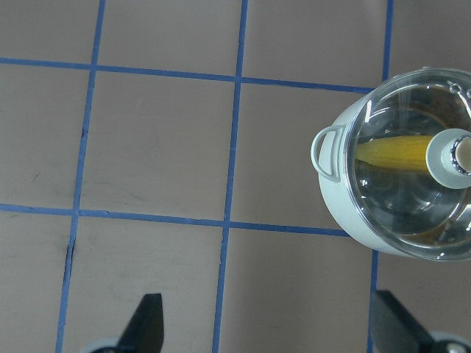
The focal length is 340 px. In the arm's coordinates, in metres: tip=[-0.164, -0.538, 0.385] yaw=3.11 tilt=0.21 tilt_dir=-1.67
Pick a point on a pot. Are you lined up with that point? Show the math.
Pot: pixel (335, 199)
Spot straight below the gripper: (242, 237)
Gap right in the image ≈ 0.127 m
Gap up in the image ≈ 0.056 m
Image right, in the arm's axes = (cos(yaw), sin(yaw)) = (cos(3.11), sin(3.11)) = (-1.000, 0.032)
Image up, in the arm's axes = (-sin(yaw), cos(yaw)) = (-0.032, -1.000)
Move = gap right · image right + gap up · image up = 0.127 · (-1.000, 0.032) + 0.056 · (-0.032, -1.000) = (-0.129, -0.052) m
Goal = tip + move = (-0.164, -0.538) + (-0.129, -0.052) = (-0.293, -0.590) m
Distance to move = √((-0.129)² + (-0.052)²) = 0.139 m
Lined up (within 0.02 m)? 0.139 ≥ 0.02, so no
